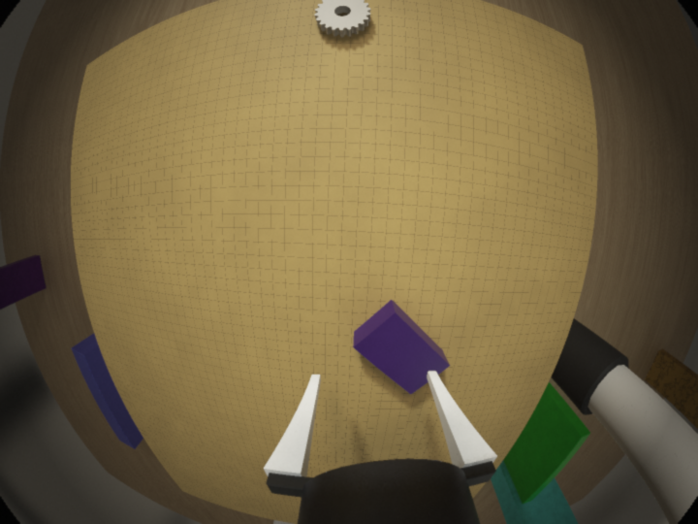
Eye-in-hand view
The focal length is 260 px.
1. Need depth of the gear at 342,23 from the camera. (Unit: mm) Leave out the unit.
123
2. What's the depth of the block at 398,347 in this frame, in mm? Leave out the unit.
164
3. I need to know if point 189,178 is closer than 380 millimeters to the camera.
Yes
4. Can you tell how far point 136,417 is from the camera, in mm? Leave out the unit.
245
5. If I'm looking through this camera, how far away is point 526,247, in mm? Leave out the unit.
165
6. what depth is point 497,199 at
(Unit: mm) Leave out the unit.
158
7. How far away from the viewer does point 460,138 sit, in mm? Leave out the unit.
149
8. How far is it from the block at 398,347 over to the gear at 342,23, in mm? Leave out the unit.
222
